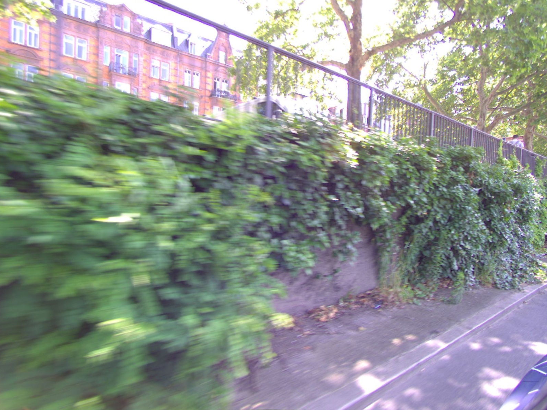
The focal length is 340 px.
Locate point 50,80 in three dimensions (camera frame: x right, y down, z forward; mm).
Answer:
(-1485, -800, 2230)

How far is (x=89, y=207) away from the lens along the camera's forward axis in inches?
62.3

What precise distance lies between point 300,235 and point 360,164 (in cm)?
107

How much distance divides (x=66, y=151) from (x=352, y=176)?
2.65 meters

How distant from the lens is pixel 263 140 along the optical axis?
3049 mm

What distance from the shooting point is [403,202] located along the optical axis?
444 cm

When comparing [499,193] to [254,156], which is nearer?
[254,156]

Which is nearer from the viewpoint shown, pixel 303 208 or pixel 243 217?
pixel 243 217

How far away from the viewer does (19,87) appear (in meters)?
2.06

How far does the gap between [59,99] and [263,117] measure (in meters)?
1.91

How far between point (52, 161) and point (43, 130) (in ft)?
1.42

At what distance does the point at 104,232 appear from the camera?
185 cm

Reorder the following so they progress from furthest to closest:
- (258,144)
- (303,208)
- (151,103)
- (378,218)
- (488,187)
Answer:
(488,187) → (378,218) → (303,208) → (258,144) → (151,103)

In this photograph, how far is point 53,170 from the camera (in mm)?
1805

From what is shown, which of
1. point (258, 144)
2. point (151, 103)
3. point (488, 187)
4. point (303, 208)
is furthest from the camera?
point (488, 187)

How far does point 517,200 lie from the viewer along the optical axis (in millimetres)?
7322

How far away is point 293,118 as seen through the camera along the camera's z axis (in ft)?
10.6

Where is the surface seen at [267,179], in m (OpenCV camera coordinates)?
(-0.05, -0.21, 2.90)

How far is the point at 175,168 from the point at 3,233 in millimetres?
1028

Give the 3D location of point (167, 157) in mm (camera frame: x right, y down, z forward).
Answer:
(-734, -313, 2324)

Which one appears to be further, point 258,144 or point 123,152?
point 258,144

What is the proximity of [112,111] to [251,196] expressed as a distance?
3.62 feet

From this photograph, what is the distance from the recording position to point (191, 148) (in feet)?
8.86
